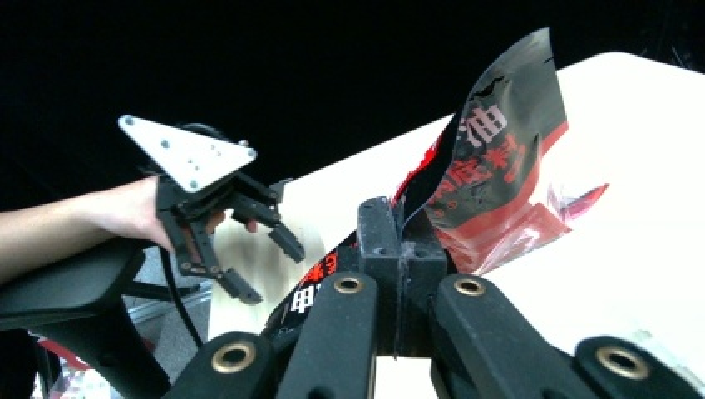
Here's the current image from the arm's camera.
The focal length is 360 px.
- What is the depth value of pixel <655, 128>? [m] Tell me briefly.
- Its depth is about 0.37 m.
- What is the depth value of pixel <195, 55>? [m] Tell me briefly.
- Its depth is about 0.93 m.
- What is the depth value of pixel <290, 203>? [m] Tell me briefly.
- Its depth is about 0.46 m.
- What is the depth value of pixel <112, 333>? [m] Tell me briefly.
- Its depth is about 0.41 m.
- What is the depth value of pixel <220, 200>? [m] Tell me briefly.
- Its depth is about 0.32 m.
- What is the depth value of pixel <153, 359>? [m] Tell me briefly.
- Its depth is about 0.48 m.
